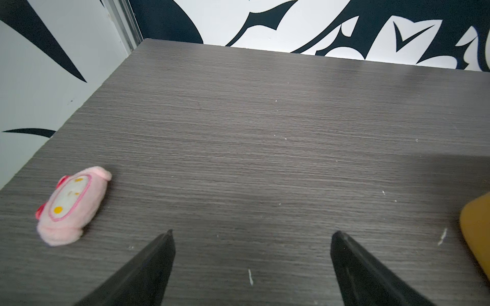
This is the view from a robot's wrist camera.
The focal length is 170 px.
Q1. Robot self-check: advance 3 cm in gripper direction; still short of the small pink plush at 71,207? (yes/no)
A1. yes

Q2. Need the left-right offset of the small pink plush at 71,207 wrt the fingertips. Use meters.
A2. 0.144 m to the left, roughly.

